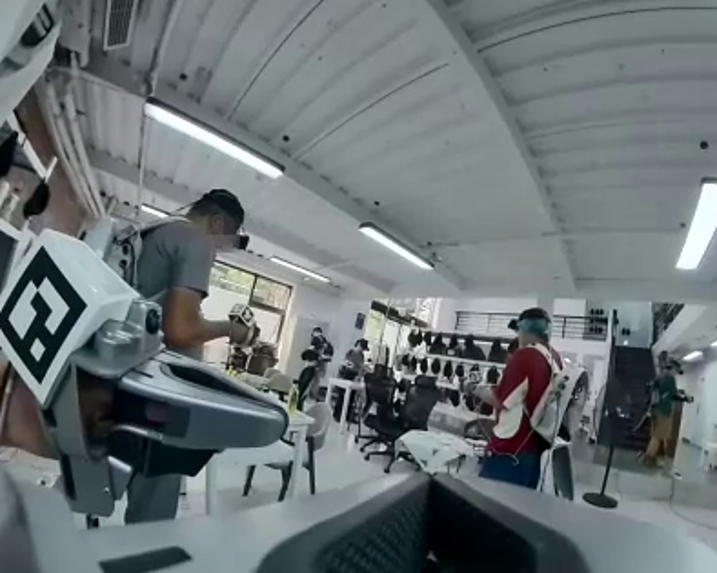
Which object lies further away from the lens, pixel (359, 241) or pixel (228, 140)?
Farther: pixel (359, 241)
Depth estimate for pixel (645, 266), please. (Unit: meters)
Roughly 2.17 m.
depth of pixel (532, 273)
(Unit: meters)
3.57 m, roughly.
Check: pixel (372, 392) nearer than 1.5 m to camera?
No.
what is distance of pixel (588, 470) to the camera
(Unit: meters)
That's 2.11 m.
